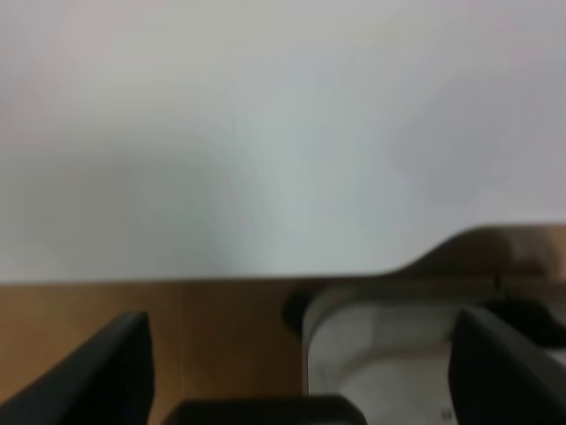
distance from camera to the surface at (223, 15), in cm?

26.3cm.

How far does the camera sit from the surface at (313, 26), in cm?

26.4cm.

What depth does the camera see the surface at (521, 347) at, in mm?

99mm.

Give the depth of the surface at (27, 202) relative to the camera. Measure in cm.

26.6cm.

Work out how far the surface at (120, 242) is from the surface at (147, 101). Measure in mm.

71mm.

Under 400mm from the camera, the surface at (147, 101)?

Yes.

